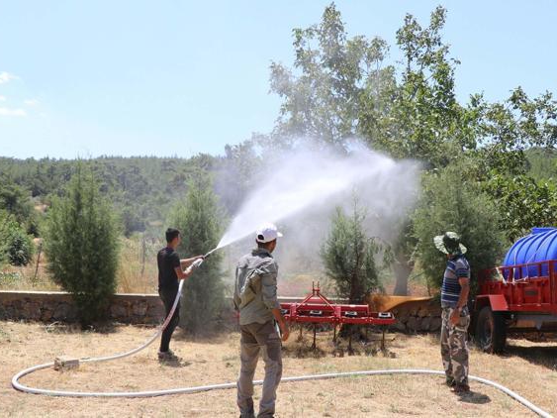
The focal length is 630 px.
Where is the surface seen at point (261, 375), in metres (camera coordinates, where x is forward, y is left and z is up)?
(8.30, 0.22, -2.18)

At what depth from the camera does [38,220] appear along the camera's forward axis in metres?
14.1

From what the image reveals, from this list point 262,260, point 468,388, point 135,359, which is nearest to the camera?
point 262,260

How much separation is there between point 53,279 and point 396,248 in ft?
24.6

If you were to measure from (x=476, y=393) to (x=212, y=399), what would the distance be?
306cm

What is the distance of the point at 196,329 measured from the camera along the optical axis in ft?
40.3

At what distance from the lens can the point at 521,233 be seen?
14593 mm

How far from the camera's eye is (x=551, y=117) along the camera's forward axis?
17496mm

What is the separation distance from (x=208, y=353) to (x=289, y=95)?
1341 cm

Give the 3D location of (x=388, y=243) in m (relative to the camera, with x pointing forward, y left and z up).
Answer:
(14.48, -2.52, -0.78)

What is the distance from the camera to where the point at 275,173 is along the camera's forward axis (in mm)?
19884

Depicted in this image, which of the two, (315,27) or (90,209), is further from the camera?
(315,27)

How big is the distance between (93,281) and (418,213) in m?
6.73

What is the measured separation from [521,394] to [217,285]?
6619 millimetres

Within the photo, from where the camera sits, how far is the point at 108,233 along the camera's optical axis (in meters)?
13.4

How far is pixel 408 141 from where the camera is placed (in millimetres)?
15664

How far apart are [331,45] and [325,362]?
45.6 ft

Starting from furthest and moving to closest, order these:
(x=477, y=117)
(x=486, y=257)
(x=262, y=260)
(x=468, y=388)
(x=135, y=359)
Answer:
1. (x=477, y=117)
2. (x=486, y=257)
3. (x=135, y=359)
4. (x=468, y=388)
5. (x=262, y=260)

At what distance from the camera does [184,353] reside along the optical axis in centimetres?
1043

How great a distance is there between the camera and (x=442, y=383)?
792 cm

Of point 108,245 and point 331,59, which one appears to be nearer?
point 108,245

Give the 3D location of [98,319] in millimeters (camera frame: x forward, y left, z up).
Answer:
(13108, 3689, -2262)
